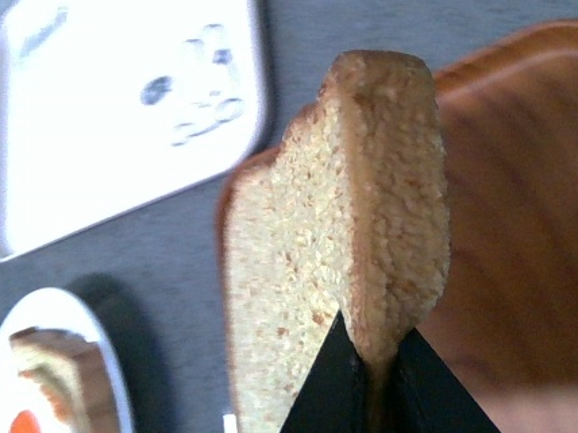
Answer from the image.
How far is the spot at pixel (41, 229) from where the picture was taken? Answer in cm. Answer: About 49 cm.
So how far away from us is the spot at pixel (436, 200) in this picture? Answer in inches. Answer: Its depth is about 3 in.
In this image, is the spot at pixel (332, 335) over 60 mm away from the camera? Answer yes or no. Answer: yes
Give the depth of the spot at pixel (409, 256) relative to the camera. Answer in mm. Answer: Roughly 82 mm from the viewpoint.
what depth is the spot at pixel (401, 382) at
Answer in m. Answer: Around 0.08 m.
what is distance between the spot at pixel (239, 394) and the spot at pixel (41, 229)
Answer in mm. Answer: About 373 mm, straight-line.
